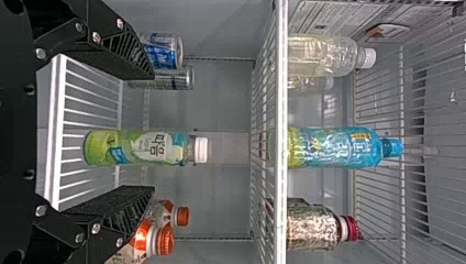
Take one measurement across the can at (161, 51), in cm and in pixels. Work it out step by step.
Real size ≈ 5.1 cm
Edges: (161, 33), (161, 68)
Size in pixels = 68 - 33 = 35 px
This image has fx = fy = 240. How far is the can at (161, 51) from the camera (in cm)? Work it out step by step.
Depth = focal length × real size / size in pixels = 240 × 5.1 / 35 = 35.0 cm
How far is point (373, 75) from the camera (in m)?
0.592
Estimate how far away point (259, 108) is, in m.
0.505
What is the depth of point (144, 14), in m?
0.408
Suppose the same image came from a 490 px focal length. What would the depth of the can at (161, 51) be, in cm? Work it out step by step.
Depth = focal length × real size / size in pixels = 490 × 5.1 / 35 = 71.4 cm
